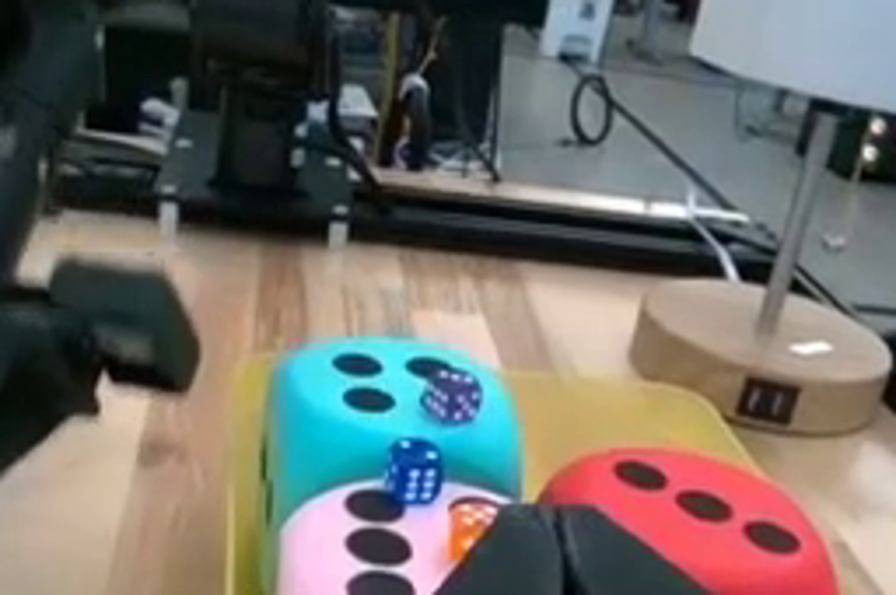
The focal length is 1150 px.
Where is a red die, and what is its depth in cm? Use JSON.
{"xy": [708, 512], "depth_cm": 34.2}
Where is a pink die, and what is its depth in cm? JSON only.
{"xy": [365, 565], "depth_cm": 29.1}
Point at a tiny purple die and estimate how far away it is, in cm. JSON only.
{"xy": [414, 456], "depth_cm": 32.3}
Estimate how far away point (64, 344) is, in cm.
33.2
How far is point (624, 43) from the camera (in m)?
5.408
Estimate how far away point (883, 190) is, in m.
4.596
